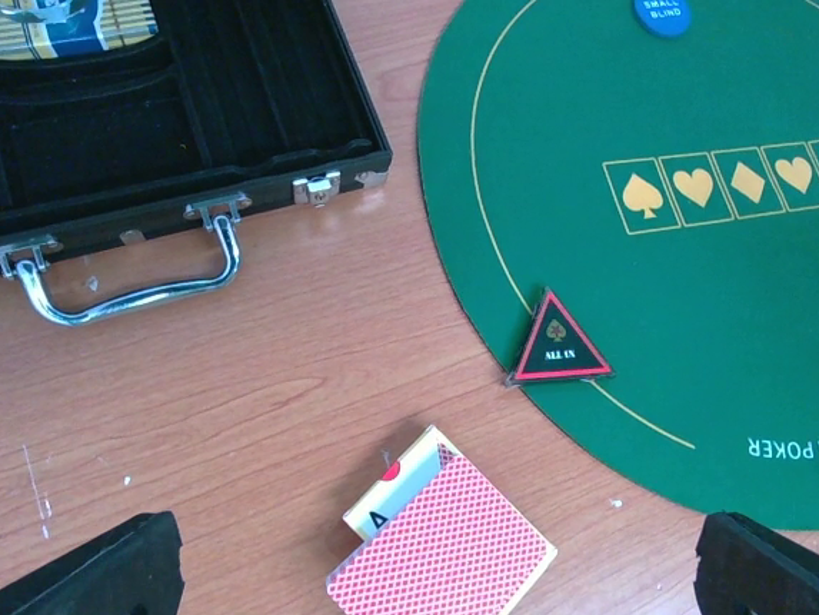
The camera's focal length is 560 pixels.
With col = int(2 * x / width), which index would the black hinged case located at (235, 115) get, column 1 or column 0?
Column 0.
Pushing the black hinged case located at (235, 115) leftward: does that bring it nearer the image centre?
No.
